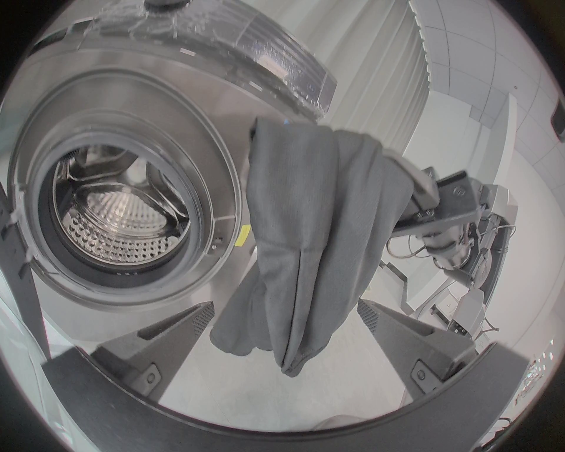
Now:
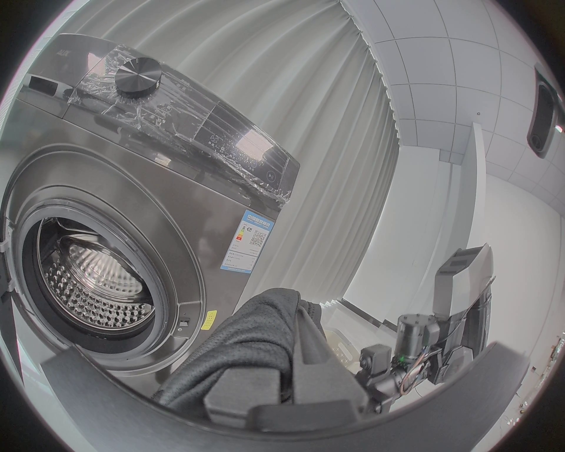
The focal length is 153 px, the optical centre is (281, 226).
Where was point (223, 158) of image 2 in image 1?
[266, 65]
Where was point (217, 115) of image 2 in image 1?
[258, 24]
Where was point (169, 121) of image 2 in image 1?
[208, 28]
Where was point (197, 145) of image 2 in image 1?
[240, 50]
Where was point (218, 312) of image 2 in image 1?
[251, 227]
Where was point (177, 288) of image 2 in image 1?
[213, 202]
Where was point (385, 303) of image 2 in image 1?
[390, 246]
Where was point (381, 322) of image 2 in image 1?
[385, 264]
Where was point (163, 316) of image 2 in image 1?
[199, 233]
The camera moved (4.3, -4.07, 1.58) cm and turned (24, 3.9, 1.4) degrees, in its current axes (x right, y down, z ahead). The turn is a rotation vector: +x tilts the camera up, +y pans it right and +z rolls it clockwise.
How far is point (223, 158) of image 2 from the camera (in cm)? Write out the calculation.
Match in image 1: (266, 65)
Lens distortion: too large to triangulate
Depth by eye ~ 18.7 cm
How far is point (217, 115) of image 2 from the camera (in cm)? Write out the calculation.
Match in image 1: (258, 24)
Lens distortion: too large to triangulate
Depth by eye ~ 17.0 cm
